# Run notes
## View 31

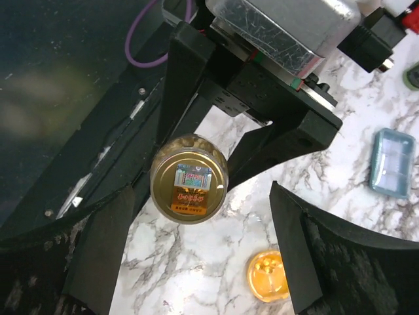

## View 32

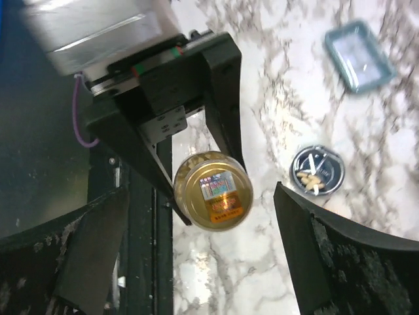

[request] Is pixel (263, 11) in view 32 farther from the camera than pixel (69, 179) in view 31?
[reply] yes
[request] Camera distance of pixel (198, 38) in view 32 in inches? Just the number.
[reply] 6.1
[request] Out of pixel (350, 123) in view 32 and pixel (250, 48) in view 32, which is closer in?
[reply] pixel (350, 123) in view 32
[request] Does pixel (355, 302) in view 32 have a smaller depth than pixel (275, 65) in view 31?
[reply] yes
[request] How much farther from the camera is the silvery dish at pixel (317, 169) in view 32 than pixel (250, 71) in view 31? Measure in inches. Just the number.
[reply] 9.8
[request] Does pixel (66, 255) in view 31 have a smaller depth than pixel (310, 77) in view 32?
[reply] yes
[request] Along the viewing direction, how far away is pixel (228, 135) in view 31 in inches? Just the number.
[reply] 17.2
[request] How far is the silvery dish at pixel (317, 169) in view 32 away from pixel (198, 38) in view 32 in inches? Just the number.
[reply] 11.6
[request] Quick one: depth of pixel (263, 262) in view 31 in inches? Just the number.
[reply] 15.6
